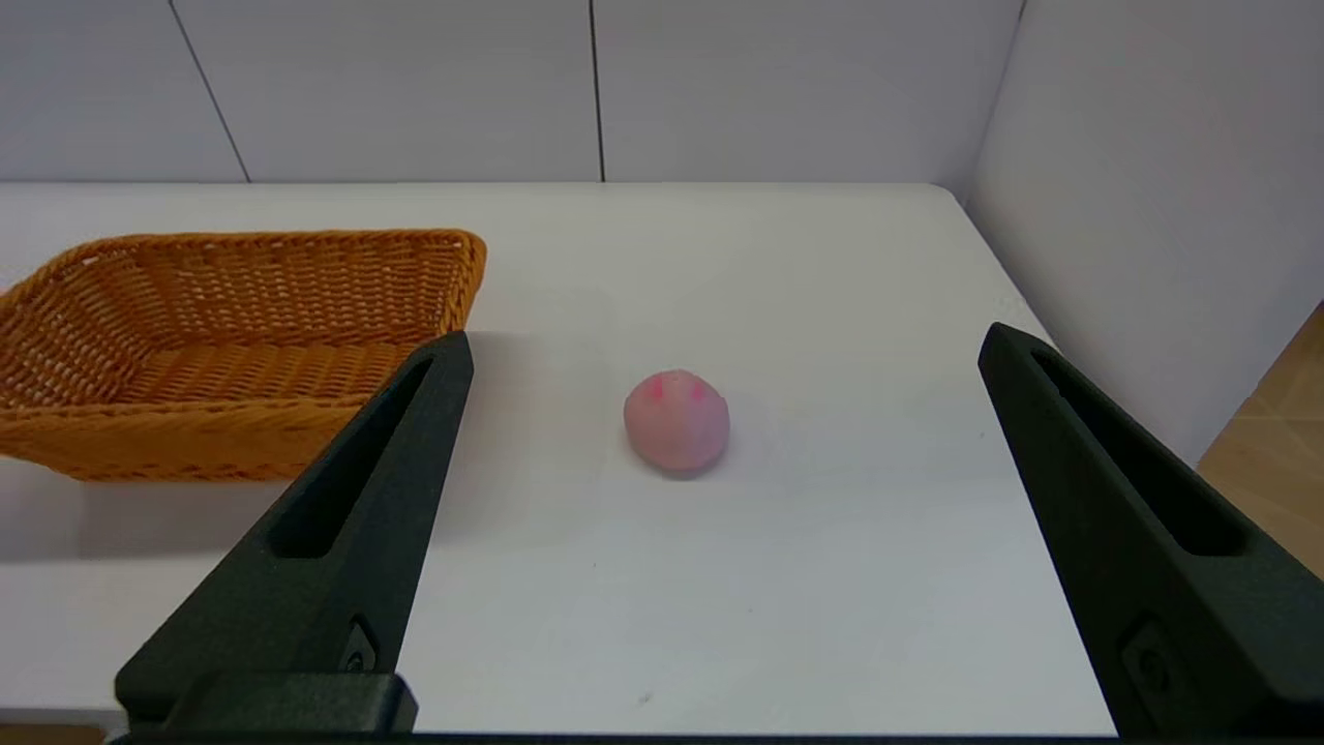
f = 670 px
1. Tell me how wide the small pale-pink peach is.
62 mm
2. Let me know the depth of the small pale-pink peach.
360 mm
